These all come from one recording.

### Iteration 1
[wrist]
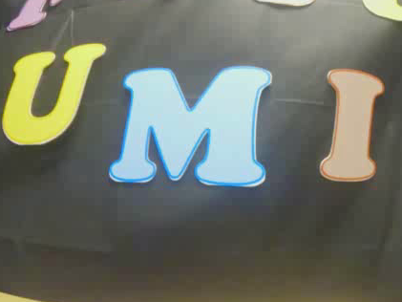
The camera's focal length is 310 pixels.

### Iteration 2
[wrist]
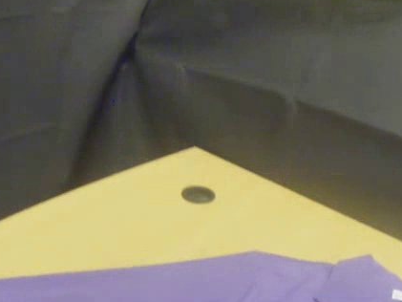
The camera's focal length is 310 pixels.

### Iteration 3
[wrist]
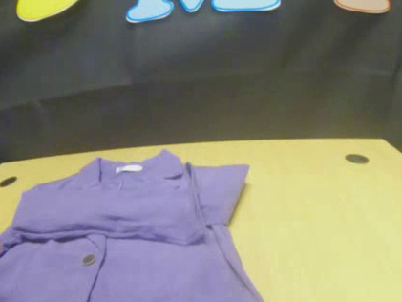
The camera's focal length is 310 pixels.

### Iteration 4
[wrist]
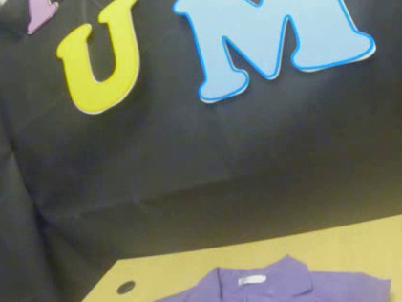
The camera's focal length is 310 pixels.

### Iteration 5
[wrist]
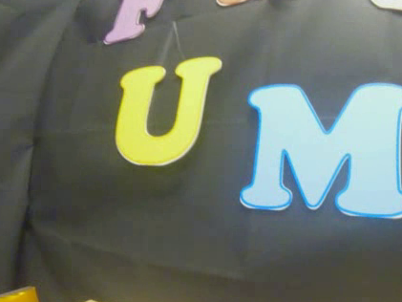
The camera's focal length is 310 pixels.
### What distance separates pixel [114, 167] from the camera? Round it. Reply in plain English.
Its depth is about 82cm.

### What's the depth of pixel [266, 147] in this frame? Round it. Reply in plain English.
It's roughly 62cm from the lens.

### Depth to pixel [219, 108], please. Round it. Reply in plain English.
About 71cm.

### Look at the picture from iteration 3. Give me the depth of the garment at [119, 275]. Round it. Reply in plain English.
It's about 32cm away.

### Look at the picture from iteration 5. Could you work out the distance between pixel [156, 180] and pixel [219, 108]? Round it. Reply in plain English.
I'd say 24cm.

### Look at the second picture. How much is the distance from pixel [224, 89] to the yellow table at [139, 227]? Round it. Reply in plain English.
~37cm

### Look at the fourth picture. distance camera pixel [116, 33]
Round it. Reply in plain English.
Approximately 68cm.

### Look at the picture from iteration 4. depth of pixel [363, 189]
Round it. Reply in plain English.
I'd estimate 53cm.

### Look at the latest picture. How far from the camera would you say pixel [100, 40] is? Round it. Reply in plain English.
105cm, roughly.

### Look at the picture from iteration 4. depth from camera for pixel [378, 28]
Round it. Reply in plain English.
Approximately 44cm.

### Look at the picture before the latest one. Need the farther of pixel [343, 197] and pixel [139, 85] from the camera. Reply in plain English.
Pixel [139, 85] sits farther back.

